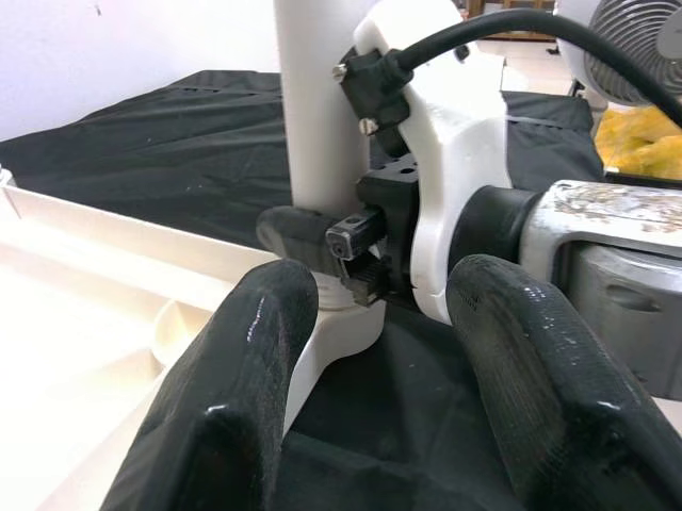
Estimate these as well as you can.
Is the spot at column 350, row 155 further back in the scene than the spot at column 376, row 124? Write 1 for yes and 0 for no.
1
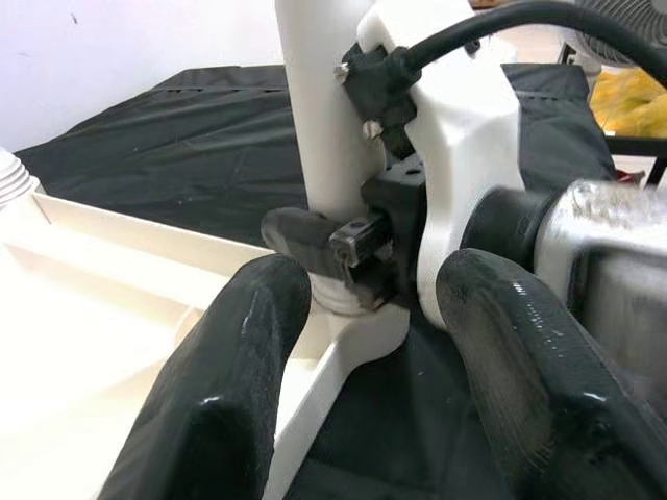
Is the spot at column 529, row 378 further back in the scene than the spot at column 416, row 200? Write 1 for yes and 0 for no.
0
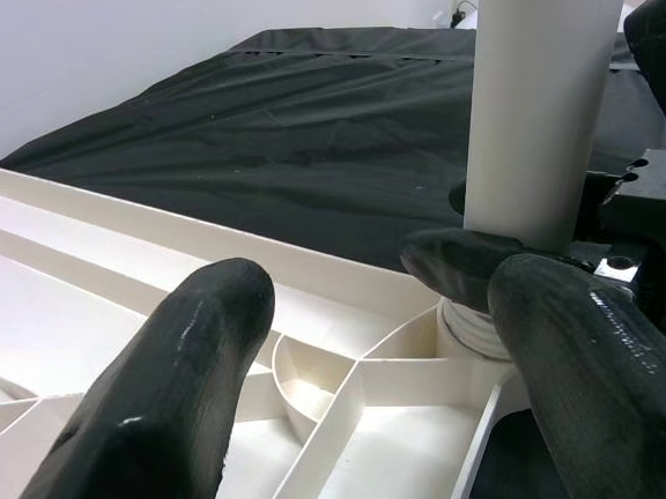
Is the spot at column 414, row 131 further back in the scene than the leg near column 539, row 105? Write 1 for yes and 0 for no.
1
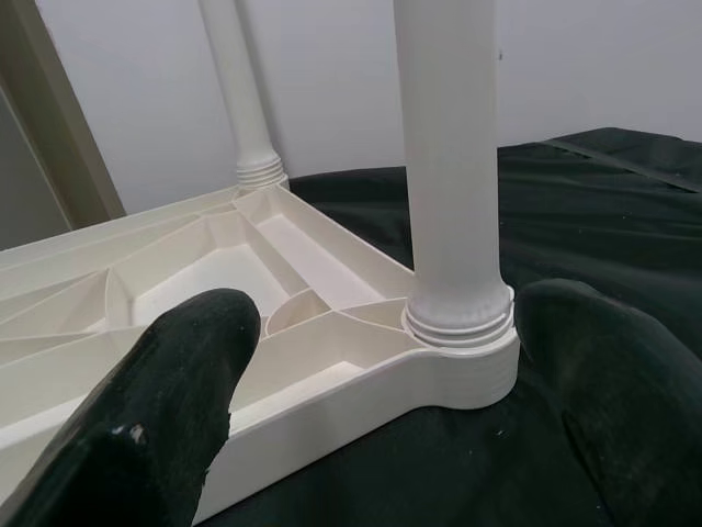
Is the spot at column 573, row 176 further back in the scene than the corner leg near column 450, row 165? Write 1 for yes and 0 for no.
1
